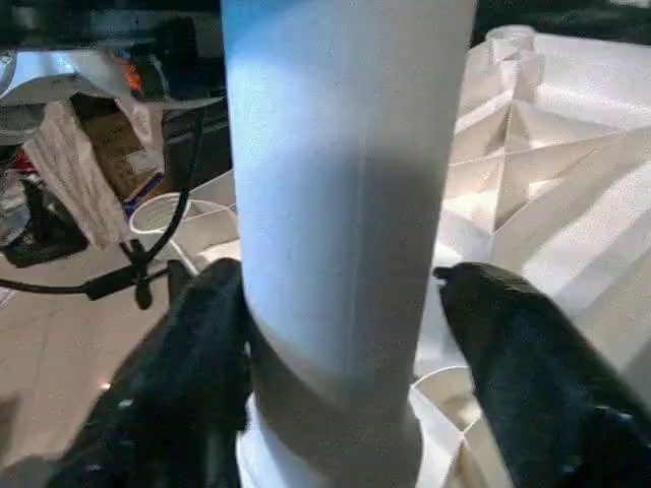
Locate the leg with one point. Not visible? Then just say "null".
[346, 204]
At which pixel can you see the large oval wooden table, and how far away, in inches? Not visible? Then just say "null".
null
